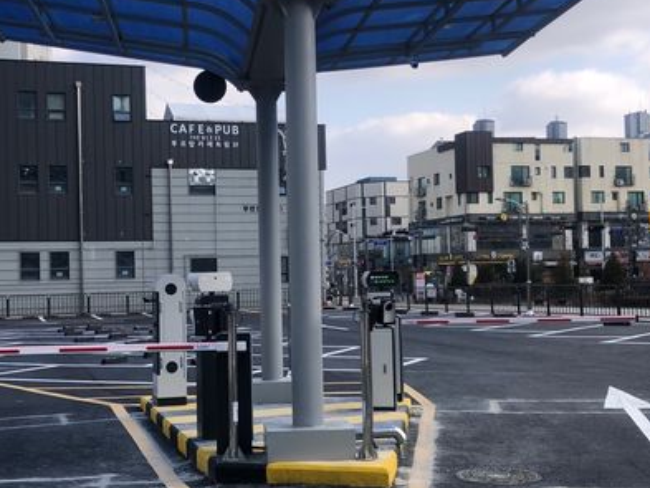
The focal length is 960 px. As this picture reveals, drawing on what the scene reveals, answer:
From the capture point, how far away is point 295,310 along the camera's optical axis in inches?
330

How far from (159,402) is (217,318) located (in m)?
3.75

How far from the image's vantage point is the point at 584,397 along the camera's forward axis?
1346 centimetres

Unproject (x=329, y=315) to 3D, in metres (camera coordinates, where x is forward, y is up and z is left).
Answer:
(41.39, -3.06, -0.20)

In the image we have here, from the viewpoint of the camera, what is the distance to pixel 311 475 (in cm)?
809

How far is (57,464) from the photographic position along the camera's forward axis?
943cm

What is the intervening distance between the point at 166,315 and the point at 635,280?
142 ft

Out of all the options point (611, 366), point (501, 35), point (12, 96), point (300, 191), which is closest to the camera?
point (300, 191)

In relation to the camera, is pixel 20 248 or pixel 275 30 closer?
pixel 275 30

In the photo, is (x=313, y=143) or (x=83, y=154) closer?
(x=313, y=143)

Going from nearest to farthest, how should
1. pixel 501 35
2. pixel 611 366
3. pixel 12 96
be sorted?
1. pixel 501 35
2. pixel 611 366
3. pixel 12 96

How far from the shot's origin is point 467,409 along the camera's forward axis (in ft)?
40.7

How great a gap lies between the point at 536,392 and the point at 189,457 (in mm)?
6443

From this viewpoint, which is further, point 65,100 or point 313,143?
point 65,100

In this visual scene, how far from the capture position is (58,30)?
11.3 meters

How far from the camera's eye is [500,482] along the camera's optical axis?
27.0 ft

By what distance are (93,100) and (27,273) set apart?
9.01 meters

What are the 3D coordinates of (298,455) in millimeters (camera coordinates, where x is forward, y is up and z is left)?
(8267, -1824, 230)

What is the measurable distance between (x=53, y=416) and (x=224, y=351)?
4843mm

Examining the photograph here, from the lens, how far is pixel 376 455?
840 centimetres

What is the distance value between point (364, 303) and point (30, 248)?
39772mm

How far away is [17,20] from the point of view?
36.6 ft

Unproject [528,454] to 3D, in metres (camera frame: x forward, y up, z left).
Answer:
(9.48, -2.06, -1.99)
